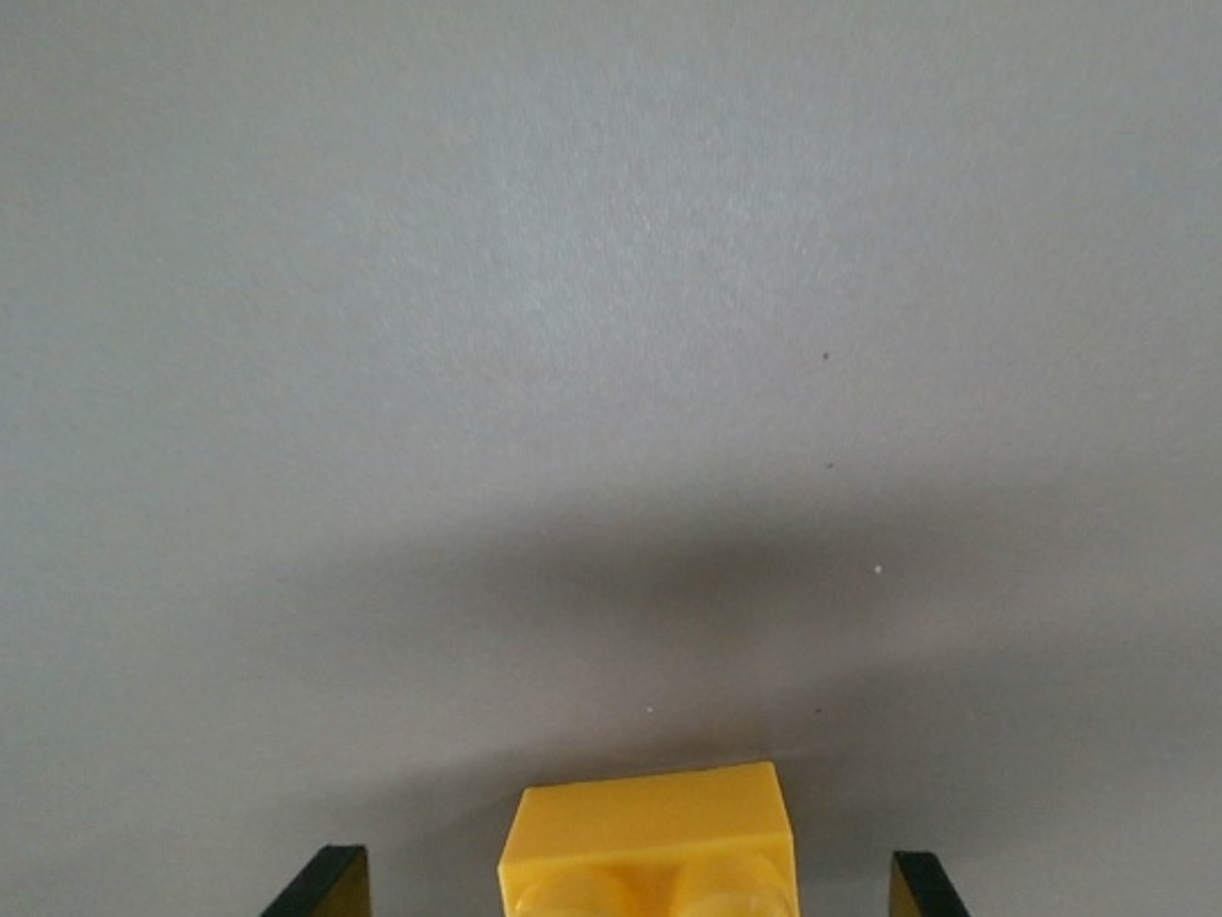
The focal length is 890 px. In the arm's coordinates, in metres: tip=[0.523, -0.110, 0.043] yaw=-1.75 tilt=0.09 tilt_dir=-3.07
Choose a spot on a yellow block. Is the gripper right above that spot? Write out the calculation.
Yellow block: at (632, 879)
Going straight down, the gripper lands at: (641, 750)
Error right in the image ~ -0.002 m
Error up in the image ~ -0.014 m
Image right, in the arm's axes = (cos(yaw), sin(yaw)) = (cos(-1.75), sin(-1.75)) = (-0.178, -0.984)
Image up, in the arm's axes = (-sin(yaw), cos(yaw)) = (0.984, -0.178)
Move = error right * image right + error up * image up = -0.002 * (-0.178, -0.984) + (-0.014) * (0.984, -0.178) = (-0.013, 0.004) m
New position = tip + move = (0.523, -0.110) + (-0.013, 0.004) = (0.510, -0.106) m
Length of the move = sqrt((-0.013)**2 + 0.004**2) = 0.014 m
Lined up (within 0.02 m)? 0.014 < 0.02, so yes
